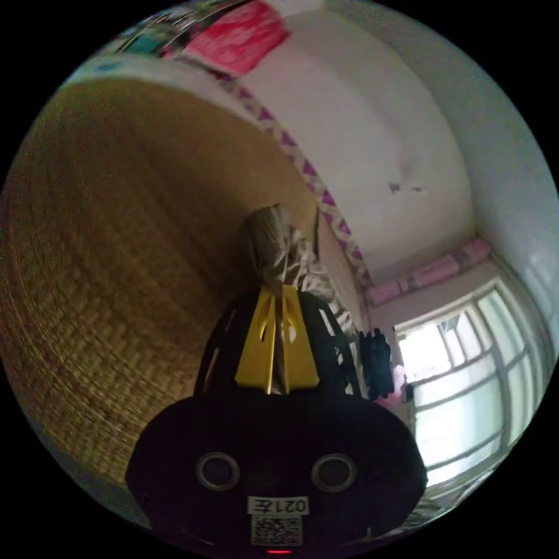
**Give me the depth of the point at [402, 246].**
roughly 215.4 cm

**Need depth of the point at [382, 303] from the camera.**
roughly 240.7 cm

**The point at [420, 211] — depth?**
roughly 173.3 cm

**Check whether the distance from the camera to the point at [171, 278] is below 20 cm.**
no

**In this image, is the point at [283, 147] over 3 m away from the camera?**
no

